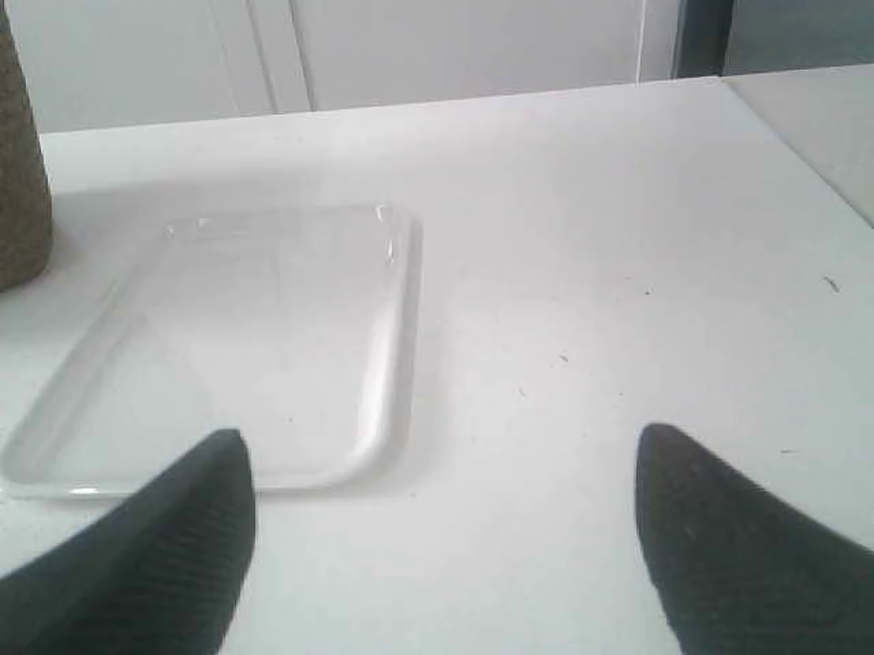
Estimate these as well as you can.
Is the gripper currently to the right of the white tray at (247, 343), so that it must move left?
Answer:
yes
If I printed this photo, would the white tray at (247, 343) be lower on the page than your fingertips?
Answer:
No.
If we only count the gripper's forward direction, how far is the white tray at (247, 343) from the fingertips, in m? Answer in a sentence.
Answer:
The axial distance from the jaws to the white tray at (247, 343) is 0.261 m.
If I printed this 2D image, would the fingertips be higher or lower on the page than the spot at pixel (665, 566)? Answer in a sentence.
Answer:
In the 2D image, the fingertips appear higher than the spot at pixel (665, 566).
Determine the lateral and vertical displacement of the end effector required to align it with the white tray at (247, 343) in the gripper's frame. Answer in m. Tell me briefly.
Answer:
It's 0.106 m to the left and 0.090 m down.
